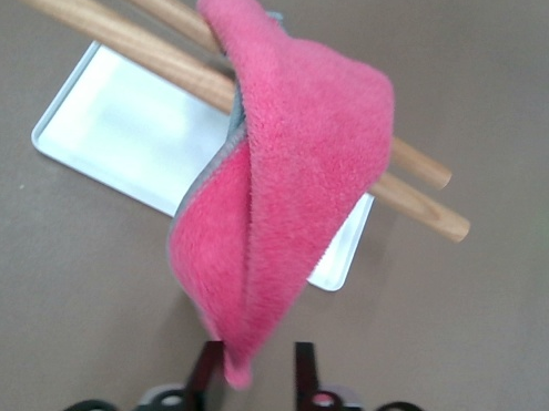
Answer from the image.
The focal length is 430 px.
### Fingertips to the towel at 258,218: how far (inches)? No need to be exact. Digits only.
2

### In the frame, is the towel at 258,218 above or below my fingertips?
above

